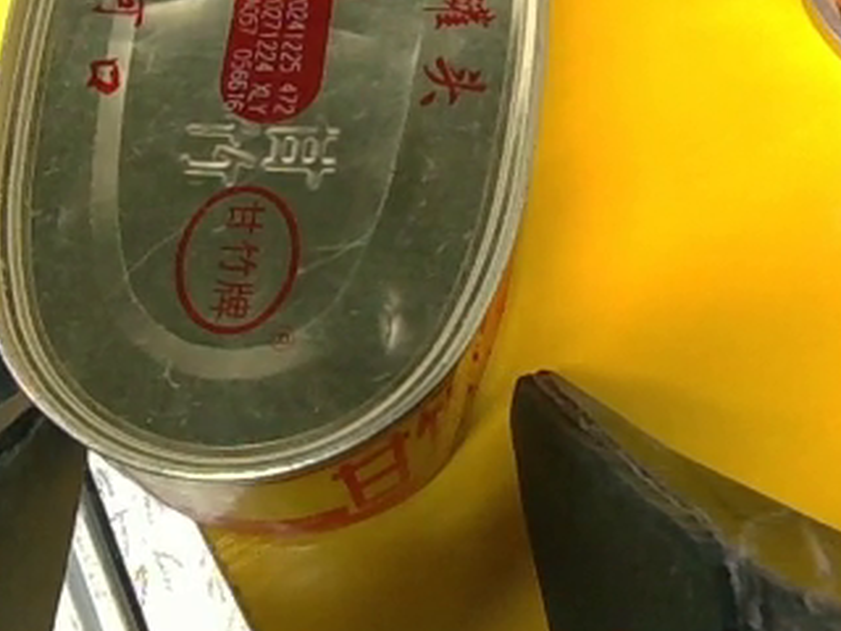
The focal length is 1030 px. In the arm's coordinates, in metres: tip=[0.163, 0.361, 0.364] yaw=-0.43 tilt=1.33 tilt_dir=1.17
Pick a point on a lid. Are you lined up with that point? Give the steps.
Lid: pixel (272, 67)
Where the gripper would land if lowered vertically: (301, 390)
Error right in the image ≈ 0.001 m
Error up in the image ≈ 0.034 m
Image right, in the arm's axes = (cos(yaw), sin(yaw)) = (cos(-0.43), sin(-0.43)) = (0.909, -0.417)
Image up, in the arm's axes = (-sin(yaw), cos(yaw)) = (0.417, 0.909)
Move = error right * image right + error up * image up = 0.001 * (0.909, -0.417) + 0.034 * (0.417, 0.909) = (0.015, 0.030) m
Goal = tip + move = (0.163, 0.361) + (0.015, 0.030) = (0.178, 0.391) m
Length of the move = sqrt(0.015^2 + 0.030^2) = 0.034 m
Lined up (within 0.02 m)? 0.034 >= 0.02, so no
